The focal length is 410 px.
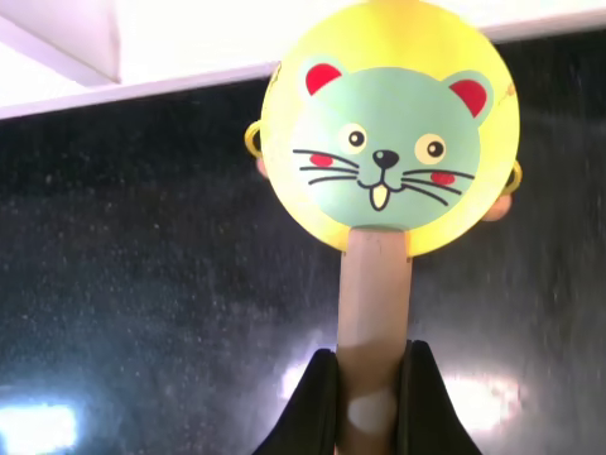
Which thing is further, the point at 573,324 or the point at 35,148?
the point at 35,148

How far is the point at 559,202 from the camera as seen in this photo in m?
0.207

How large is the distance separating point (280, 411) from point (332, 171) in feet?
0.603

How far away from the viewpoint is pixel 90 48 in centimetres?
14.6

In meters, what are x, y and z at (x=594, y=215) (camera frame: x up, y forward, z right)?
(0.006, 0.204, 0.152)

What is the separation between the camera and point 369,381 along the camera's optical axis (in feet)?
0.277

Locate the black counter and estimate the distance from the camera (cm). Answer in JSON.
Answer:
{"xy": [87, 267], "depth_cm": 25.5}

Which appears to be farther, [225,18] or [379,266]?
[225,18]

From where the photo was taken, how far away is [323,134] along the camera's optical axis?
8.4 centimetres

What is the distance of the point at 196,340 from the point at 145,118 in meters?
0.133

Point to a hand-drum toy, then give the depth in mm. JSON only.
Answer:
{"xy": [389, 145], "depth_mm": 82}

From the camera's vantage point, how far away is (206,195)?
0.243 meters

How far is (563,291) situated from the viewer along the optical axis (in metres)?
0.205

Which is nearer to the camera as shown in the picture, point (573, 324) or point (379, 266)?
point (379, 266)

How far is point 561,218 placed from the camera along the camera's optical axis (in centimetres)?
20.7

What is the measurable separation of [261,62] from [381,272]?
0.098m

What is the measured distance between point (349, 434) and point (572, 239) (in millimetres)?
182

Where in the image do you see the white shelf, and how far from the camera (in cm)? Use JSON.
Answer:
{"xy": [49, 52], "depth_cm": 13.6}

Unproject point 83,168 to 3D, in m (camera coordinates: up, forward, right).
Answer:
(0.035, 0.258, -0.131)

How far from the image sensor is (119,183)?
0.832 feet
